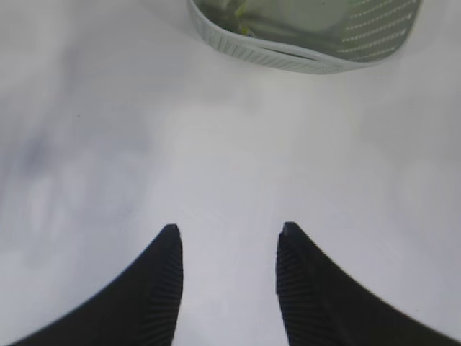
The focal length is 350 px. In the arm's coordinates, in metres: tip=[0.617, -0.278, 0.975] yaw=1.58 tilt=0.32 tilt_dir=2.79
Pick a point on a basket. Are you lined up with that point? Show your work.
Basket: at (354, 34)
Going straight down, the gripper lands at: (199, 163)
Gap right in the picture ≈ 0.135 m
Gap up in the picture ≈ 0.109 m
Picture right, in the arm's axes = (cos(yaw), sin(yaw)) = (cos(1.58), sin(1.58)) = (-0.009, 1.000)
Picture up, in the arm's axes = (-sin(yaw), cos(yaw)) = (-1.000, -0.009)
Move = gap right × picture right + gap up × picture up = 0.135 × (-0.009, 1.000) + 0.109 × (-1.000, -0.009) = (-0.110, 0.134) m
New position = tip + move = (0.617, -0.278) + (-0.110, 0.134) = (0.507, -0.144) m
Length of the move = √((-0.110)² + 0.134²) = 0.173 m
Lined up (within 0.02 m)? 0.173 ≥ 0.02, so no
